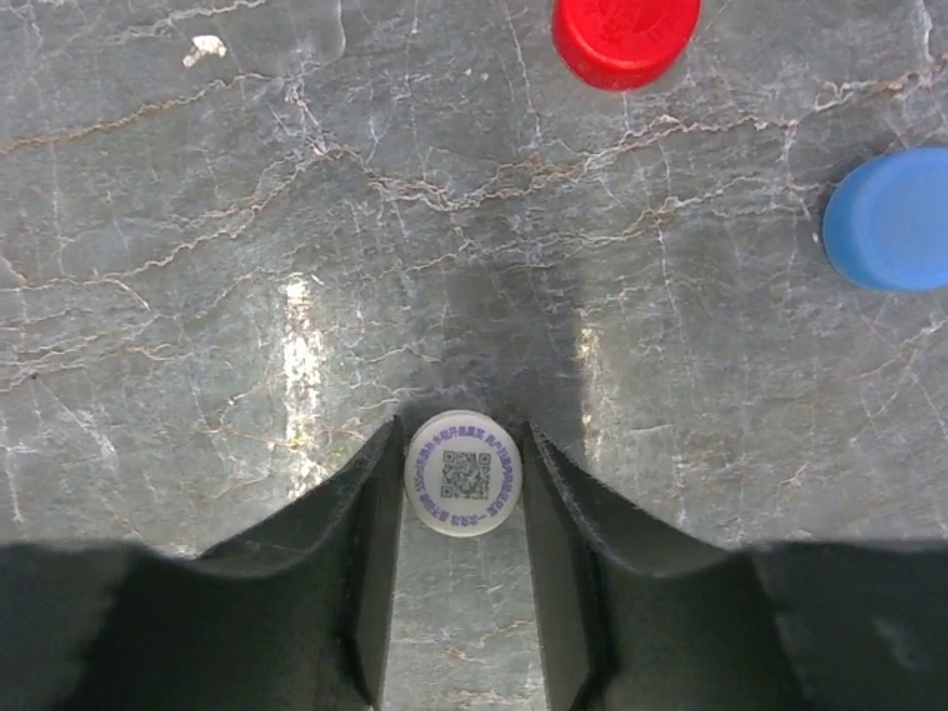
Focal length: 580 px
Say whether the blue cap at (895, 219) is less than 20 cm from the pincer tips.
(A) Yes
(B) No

A

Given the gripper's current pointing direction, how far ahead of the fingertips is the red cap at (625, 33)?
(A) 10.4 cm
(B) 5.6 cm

B

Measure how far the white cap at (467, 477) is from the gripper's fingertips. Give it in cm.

1.1 cm

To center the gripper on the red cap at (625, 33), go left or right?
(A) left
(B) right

B

